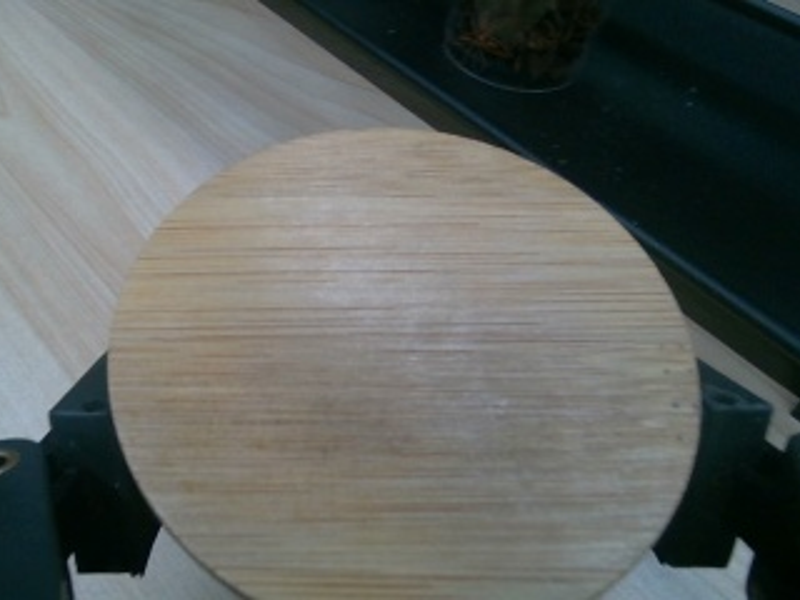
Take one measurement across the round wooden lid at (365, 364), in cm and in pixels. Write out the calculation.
Actual span: about 6.1 cm
Endpoints: (111, 364), (693, 364)
Span in pixels = 693 - 111 = 582 px
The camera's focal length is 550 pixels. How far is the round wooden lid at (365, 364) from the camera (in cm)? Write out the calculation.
Depth = focal length * actual span / span in pixels = 550 * 6.1 / 582 = 5.8 cm
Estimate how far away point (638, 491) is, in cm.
5.0
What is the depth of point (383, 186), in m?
0.068
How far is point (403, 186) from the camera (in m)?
0.068
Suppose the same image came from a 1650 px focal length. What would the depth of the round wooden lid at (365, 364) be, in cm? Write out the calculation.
Depth = focal length * actual span / span in pixels = 1650 * 6.1 / 582 = 17.3 cm
